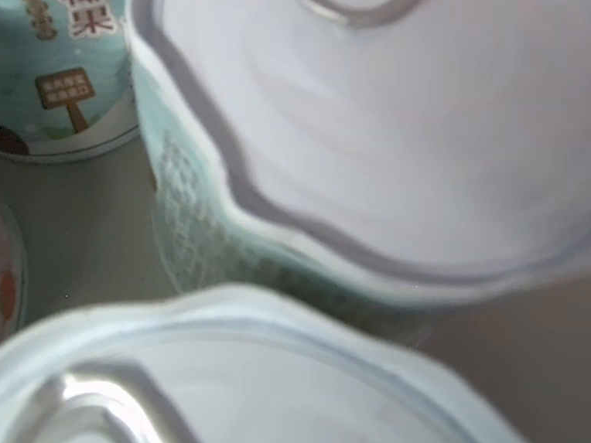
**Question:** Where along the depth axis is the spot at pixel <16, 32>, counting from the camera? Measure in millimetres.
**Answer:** 82

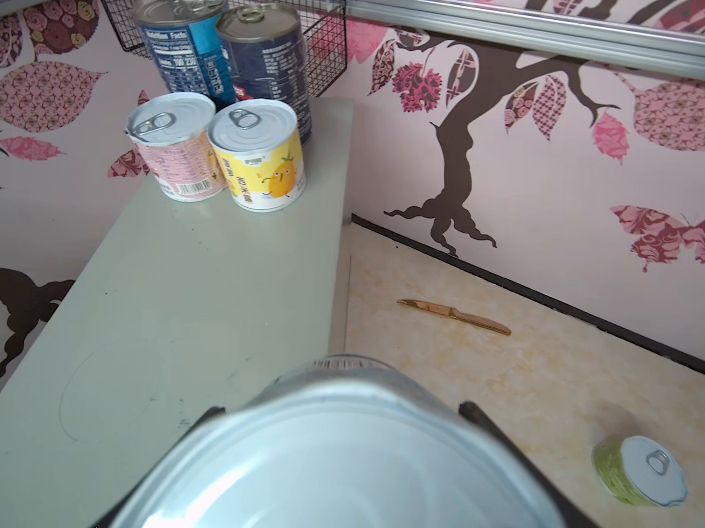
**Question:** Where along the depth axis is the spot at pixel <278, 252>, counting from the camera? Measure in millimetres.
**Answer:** 247

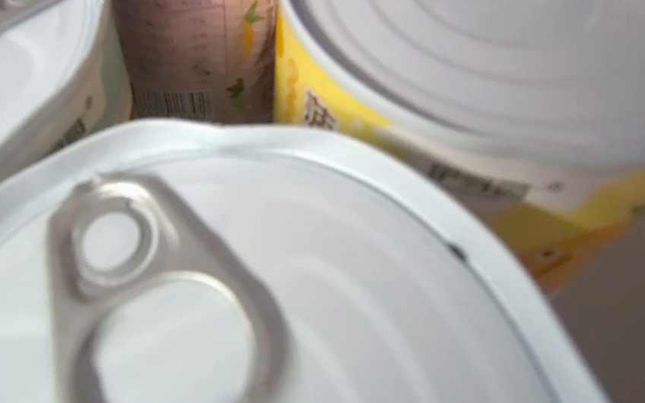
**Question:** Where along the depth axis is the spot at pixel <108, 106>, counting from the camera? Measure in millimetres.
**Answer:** 79

